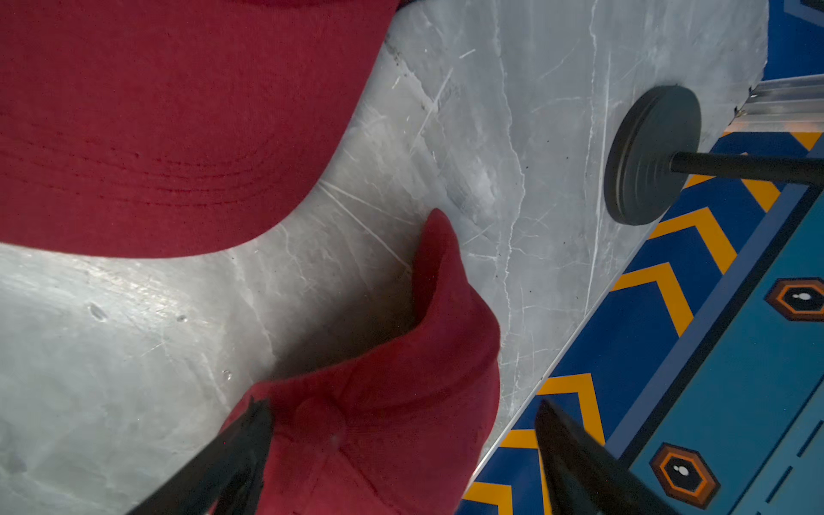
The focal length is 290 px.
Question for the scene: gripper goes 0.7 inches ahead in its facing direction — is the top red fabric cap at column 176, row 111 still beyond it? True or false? true
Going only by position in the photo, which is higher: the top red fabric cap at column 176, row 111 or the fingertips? In the photo, the top red fabric cap at column 176, row 111 appears higher than the fingertips.
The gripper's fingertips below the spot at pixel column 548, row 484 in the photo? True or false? False.
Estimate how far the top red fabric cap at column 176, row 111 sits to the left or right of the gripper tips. Should be 70 millimetres left.
